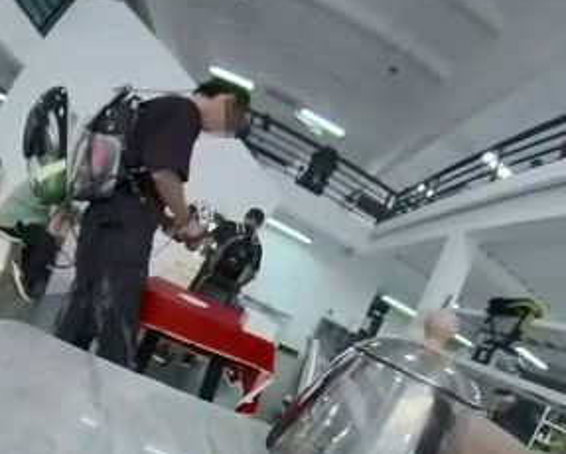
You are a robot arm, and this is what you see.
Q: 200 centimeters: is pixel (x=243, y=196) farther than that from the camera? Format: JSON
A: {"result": true}
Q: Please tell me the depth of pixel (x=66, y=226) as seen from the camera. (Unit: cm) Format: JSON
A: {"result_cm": 251.1}
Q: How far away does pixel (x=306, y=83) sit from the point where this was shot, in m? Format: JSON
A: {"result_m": 7.383}
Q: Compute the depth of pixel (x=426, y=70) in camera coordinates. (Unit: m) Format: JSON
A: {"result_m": 5.430}
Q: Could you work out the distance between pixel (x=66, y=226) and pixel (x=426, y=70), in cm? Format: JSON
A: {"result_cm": 624.0}
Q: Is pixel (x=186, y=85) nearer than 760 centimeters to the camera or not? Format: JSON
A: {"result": true}
